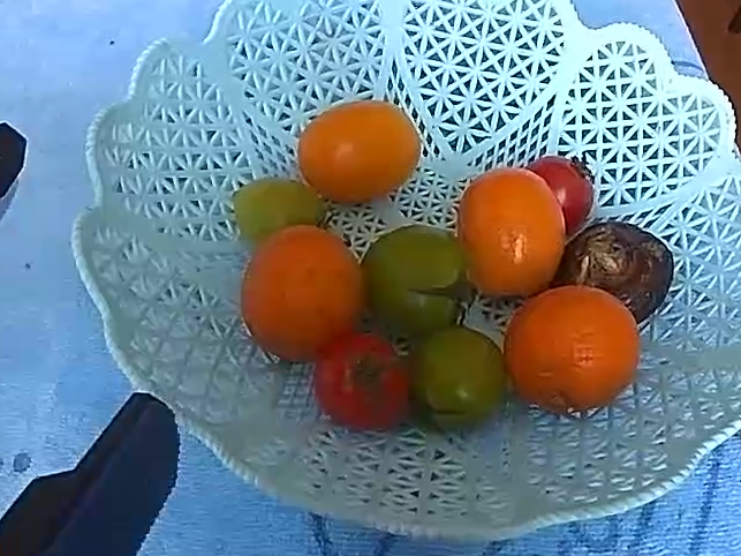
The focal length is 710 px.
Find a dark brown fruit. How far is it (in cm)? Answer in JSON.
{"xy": [626, 261], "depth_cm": 21.7}
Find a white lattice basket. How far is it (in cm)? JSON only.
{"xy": [498, 73], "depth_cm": 28.3}
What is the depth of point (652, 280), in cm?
21.5
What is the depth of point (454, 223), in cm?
25.5
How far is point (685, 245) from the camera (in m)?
0.23
